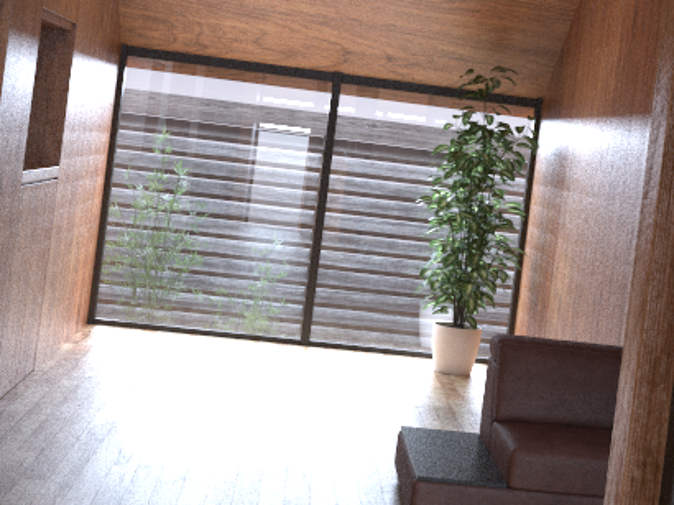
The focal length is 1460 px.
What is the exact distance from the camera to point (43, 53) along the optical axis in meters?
6.67

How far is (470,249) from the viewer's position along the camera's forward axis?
7.77 meters

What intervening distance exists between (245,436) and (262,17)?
2.86 metres

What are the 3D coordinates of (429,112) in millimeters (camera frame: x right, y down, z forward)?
(529, -799, 8328)

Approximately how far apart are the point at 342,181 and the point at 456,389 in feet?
5.03

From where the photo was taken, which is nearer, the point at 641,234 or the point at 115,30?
the point at 641,234

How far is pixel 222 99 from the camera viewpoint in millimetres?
8298

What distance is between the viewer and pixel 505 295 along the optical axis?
842cm

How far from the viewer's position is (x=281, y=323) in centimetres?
841

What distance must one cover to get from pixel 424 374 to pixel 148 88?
87.7 inches

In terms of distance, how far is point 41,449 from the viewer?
17.3 feet

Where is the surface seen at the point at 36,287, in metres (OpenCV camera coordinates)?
(-1.28, 0.14, 6.56)

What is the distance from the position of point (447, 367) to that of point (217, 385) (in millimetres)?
1535

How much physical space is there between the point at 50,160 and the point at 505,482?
9.82 feet

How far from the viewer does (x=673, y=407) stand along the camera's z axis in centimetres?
202

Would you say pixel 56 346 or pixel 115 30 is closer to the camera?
pixel 56 346

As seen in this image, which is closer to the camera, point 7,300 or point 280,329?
point 7,300

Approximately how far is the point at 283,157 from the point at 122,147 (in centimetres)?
89

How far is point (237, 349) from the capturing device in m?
7.99

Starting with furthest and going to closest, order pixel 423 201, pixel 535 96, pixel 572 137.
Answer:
pixel 535 96 → pixel 423 201 → pixel 572 137

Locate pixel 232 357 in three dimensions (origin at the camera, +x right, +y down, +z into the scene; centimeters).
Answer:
(-53, 54, 770)

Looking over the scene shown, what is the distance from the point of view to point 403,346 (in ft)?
27.7

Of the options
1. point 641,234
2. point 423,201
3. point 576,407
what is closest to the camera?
point 641,234
